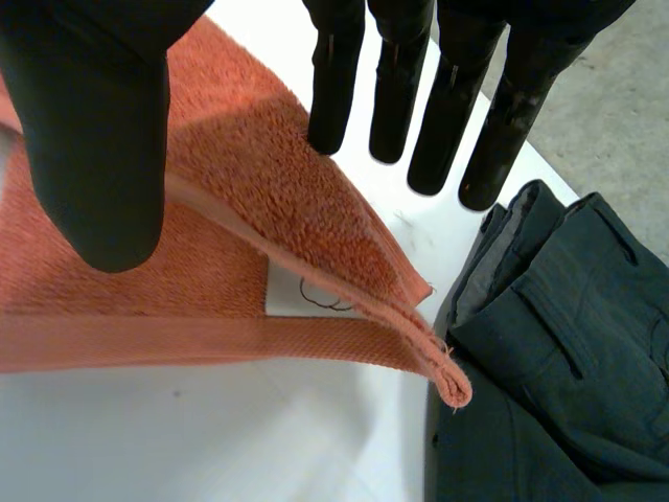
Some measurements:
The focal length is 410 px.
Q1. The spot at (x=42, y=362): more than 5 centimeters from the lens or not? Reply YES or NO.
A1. YES

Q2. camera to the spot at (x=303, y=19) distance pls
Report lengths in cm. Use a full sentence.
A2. The camera is separated from the spot at (x=303, y=19) by 36.7 centimeters.

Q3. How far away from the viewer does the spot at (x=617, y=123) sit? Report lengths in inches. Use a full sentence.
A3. The range from the camera to the spot at (x=617, y=123) is 20.3 inches.

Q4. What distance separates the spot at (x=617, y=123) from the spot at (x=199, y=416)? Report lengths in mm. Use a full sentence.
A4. The estimated distance from the spot at (x=199, y=416) to the spot at (x=617, y=123) is 591 millimeters.

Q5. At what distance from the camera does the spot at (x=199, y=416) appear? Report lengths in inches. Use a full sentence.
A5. Looking through the camera, the spot at (x=199, y=416) is about 5.8 inches away.

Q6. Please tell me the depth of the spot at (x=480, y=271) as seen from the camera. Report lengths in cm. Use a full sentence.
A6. Looking through the camera, the spot at (x=480, y=271) is about 26.9 centimeters away.

